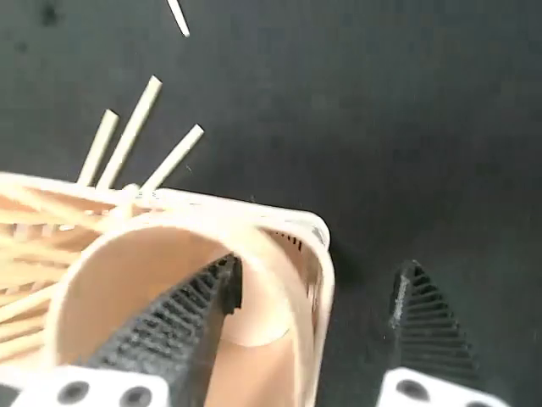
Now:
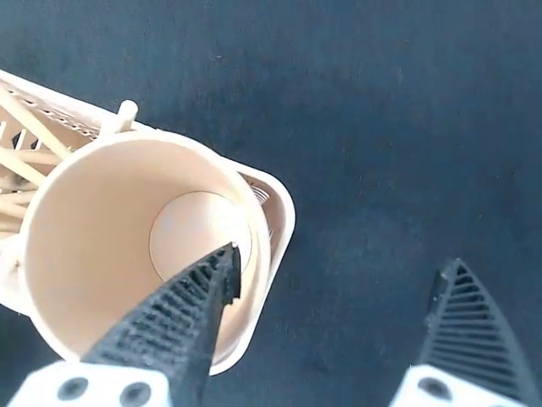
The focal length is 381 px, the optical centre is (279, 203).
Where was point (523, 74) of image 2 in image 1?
out of view
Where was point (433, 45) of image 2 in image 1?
out of view
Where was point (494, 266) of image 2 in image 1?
out of view
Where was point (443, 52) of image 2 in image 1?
out of view
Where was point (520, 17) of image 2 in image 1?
out of view
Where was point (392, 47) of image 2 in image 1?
out of view
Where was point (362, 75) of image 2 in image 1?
out of view
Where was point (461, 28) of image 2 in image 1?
out of view
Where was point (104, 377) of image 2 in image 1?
on the gripper
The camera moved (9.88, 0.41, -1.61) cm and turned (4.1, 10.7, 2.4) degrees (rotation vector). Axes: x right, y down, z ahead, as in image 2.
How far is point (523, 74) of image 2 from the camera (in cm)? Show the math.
Match in image 1: out of view, so can't triangulate
Estimated depth ~ 30.9 cm
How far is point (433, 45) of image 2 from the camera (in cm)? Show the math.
Match in image 1: out of view, so can't triangulate
Estimated depth ~ 30.8 cm
